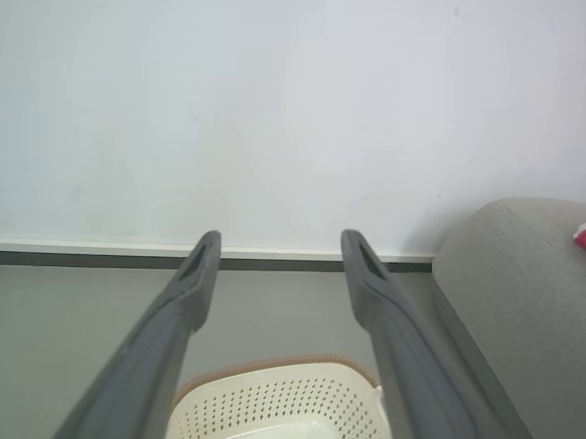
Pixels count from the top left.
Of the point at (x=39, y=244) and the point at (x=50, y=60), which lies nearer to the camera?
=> point at (x=50, y=60)
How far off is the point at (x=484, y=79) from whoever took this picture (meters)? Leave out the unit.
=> 0.539
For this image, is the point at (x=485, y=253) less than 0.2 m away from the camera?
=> no
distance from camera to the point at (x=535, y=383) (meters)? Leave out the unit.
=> 0.462
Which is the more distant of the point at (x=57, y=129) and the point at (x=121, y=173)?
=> point at (x=121, y=173)
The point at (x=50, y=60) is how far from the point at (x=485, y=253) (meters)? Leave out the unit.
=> 0.758
